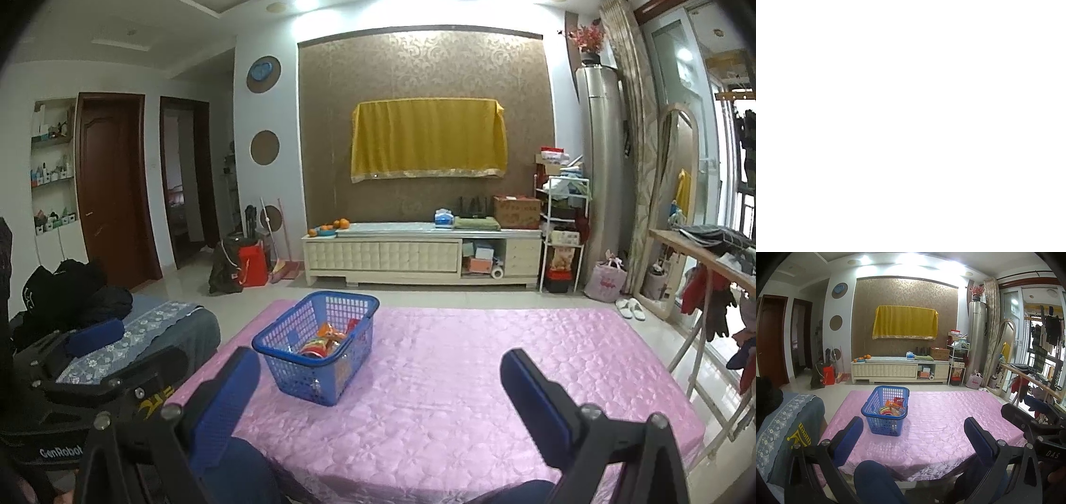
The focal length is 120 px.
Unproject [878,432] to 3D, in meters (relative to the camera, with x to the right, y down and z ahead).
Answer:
(-0.149, 0.214, 0.462)

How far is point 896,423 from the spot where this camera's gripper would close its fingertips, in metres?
0.330

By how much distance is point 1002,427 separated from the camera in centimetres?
50.3

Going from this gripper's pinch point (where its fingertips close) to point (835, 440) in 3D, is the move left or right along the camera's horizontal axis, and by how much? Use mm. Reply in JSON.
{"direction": "left", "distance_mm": 59}

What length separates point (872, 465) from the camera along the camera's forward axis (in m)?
0.270

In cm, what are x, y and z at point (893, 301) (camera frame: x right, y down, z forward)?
(-35.1, -149.0, 180.6)

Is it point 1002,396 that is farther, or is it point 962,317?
point 962,317

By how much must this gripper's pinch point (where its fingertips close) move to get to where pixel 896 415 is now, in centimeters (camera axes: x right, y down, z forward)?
(-7.3, 11.9, 39.4)

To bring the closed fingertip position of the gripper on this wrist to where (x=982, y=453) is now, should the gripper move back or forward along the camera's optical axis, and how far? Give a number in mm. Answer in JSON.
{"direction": "back", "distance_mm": 62}

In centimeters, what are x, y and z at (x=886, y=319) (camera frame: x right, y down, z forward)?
(-46.2, -109.3, 185.9)

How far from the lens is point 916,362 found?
1.961m

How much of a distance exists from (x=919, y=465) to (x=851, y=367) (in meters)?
1.897

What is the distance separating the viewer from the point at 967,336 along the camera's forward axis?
2034 millimetres

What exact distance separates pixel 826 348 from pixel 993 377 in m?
3.591

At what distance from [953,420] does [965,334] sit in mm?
2211

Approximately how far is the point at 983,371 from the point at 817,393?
3118 mm

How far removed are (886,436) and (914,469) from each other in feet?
0.613

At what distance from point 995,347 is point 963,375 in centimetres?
92.6

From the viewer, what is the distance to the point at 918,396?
0.818 m

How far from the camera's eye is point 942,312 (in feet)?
6.550

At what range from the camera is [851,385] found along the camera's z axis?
187.6 cm

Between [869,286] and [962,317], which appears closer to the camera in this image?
[869,286]

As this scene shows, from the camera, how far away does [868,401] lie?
1.612 feet

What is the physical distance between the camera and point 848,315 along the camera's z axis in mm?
1747

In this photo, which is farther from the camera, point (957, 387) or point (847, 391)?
point (957, 387)
